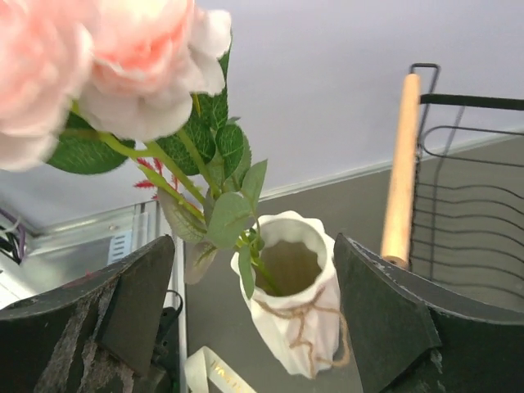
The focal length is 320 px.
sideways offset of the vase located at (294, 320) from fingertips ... right by 2.6 cm
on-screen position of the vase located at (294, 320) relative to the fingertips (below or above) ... below
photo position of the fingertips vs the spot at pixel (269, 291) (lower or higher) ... higher
